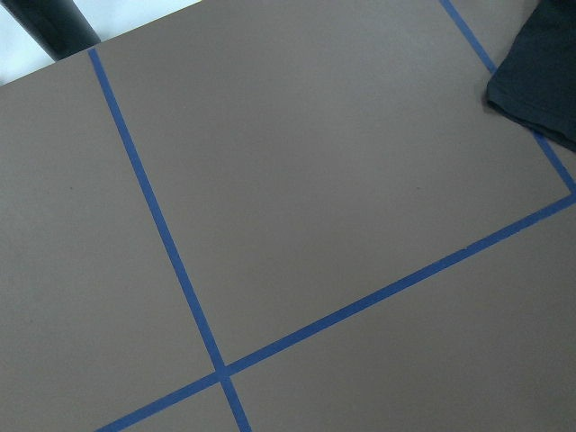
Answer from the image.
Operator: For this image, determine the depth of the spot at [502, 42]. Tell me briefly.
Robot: 48 centimetres from the camera.
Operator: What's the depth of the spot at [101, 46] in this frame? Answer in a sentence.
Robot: It's 50 centimetres away.
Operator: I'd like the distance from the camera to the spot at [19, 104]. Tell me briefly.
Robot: Somewhere near 48 centimetres.
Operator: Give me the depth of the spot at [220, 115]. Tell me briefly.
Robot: Around 47 centimetres.
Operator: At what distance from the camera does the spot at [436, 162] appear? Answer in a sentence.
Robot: Its depth is about 45 centimetres.
